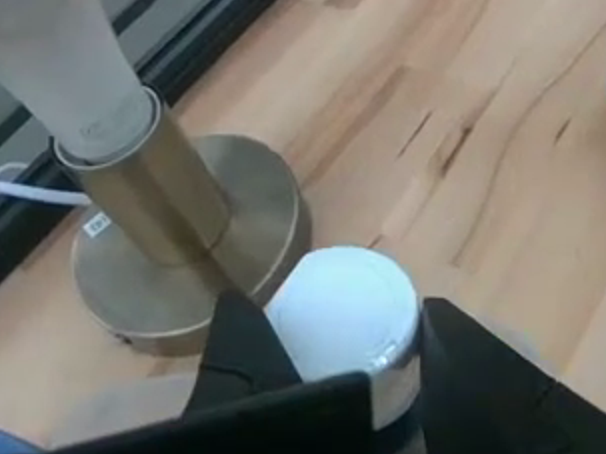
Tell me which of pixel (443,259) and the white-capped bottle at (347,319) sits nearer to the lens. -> The white-capped bottle at (347,319)
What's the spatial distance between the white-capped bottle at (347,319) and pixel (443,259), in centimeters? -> 15 centimeters
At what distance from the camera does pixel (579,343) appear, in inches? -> 8 inches
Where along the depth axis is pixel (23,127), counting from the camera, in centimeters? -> 185 centimeters
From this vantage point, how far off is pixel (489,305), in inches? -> 9 inches
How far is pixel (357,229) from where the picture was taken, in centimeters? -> 26 centimeters
